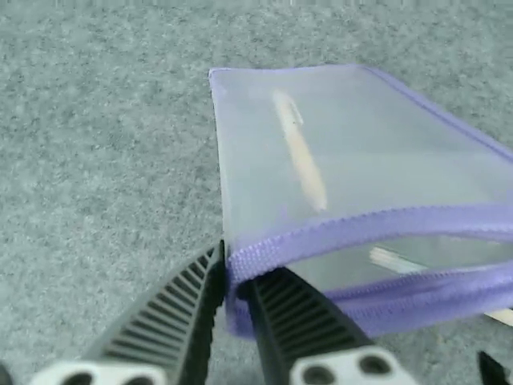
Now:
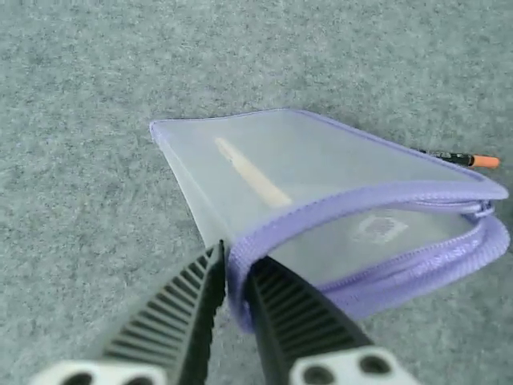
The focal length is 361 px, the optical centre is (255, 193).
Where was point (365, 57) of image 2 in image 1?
out of view
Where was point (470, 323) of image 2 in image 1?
out of view
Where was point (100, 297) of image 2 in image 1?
[201, 231]
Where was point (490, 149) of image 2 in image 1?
out of view
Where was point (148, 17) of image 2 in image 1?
out of view
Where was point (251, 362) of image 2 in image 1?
hidden
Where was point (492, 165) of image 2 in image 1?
out of view
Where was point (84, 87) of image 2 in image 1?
[238, 20]
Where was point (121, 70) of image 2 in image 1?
[278, 14]
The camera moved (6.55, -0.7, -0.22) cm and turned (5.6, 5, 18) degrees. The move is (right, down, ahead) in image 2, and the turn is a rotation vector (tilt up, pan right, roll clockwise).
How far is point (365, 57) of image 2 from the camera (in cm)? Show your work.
Match in image 1: out of view, so can't triangulate
Depth ≈ 34.6 cm
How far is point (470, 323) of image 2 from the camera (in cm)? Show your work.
Match in image 1: out of view, so can't triangulate
Depth ≈ 30.7 cm
